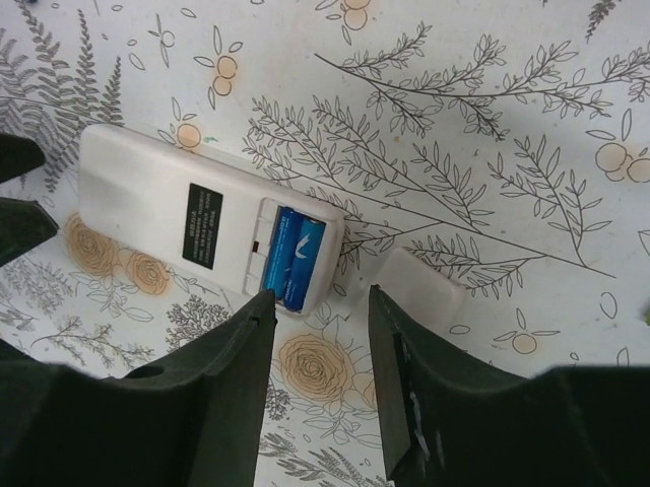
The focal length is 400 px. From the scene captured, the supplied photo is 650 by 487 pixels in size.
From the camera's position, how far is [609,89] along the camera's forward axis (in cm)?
12.7

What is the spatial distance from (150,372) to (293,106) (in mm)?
123

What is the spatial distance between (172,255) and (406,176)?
0.112 m

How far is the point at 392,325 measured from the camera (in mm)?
106

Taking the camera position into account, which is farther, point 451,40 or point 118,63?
point 118,63

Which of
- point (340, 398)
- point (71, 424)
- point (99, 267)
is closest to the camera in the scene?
point (71, 424)

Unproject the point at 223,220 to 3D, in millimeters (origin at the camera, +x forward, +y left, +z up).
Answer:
(170, 43, 12)

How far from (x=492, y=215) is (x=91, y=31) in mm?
197

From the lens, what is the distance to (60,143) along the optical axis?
0.213 meters

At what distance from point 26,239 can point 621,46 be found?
0.660 feet

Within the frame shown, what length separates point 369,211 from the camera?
16.6 cm

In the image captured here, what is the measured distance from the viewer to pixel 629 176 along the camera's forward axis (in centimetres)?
13.2

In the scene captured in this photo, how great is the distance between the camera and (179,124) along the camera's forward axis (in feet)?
0.605

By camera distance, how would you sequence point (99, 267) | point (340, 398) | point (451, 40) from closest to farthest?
point (451, 40) → point (340, 398) → point (99, 267)

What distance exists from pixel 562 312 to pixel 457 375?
0.105 metres

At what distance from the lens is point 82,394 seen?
3.7 cm

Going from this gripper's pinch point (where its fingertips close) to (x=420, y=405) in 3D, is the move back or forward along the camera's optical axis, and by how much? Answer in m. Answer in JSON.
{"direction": "back", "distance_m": 0.081}

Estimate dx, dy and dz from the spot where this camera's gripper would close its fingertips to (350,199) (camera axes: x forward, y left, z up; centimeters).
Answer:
(1.8, -1.2, 3.9)

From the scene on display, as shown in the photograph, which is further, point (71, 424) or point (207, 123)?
point (207, 123)

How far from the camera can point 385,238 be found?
0.550ft

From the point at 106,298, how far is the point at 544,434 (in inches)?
9.93

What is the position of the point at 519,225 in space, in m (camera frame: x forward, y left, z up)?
(0.148, -0.073, 0.008)

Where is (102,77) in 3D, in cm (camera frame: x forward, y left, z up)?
(19.1, 10.8, 8.2)

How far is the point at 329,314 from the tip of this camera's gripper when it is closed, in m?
0.041

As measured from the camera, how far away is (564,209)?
142mm

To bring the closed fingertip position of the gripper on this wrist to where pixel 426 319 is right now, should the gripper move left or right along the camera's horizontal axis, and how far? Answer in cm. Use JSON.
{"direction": "right", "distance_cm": 4.5}
